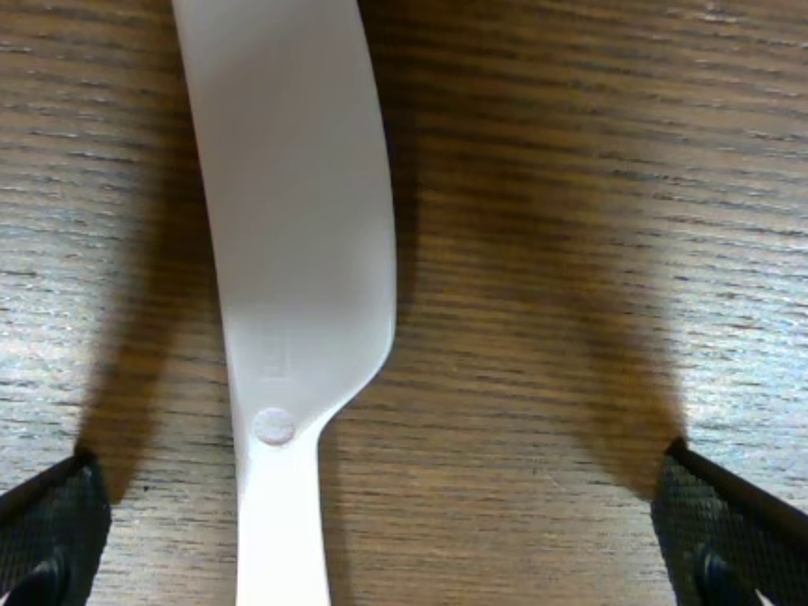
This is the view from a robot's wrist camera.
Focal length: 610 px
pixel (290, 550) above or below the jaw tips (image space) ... below
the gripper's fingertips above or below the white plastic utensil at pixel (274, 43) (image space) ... below
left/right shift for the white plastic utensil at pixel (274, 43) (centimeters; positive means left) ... +1.1
